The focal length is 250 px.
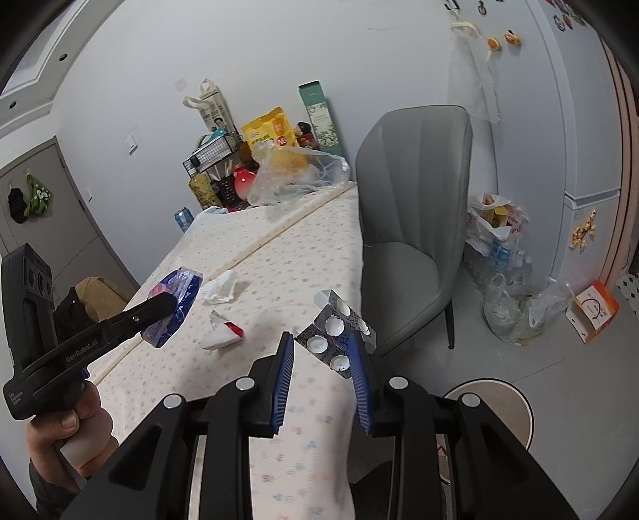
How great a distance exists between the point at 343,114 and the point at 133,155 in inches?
47.85

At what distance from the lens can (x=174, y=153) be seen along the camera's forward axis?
1.024m

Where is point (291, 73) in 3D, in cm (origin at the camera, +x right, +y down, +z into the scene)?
(-11.8, -85.0, 77.6)

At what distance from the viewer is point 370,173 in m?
0.796

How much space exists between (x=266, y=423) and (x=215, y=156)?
109.5 centimetres

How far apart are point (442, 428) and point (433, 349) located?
1021mm

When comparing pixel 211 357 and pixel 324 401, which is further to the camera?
pixel 211 357

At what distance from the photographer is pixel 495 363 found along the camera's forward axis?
2.466ft

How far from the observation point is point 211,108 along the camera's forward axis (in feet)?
2.639

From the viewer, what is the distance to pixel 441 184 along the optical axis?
0.545 metres

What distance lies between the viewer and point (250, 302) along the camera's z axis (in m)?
0.366

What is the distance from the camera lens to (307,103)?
2.652ft

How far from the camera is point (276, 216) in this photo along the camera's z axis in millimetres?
619

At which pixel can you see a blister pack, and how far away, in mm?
(334, 324), 136 mm

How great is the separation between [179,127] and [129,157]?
0.444 m

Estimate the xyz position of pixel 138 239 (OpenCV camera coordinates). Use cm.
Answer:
(-129.5, -25.2, 139.6)

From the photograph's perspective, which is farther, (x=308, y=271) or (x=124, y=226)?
(x=124, y=226)

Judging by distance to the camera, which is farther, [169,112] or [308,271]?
[169,112]
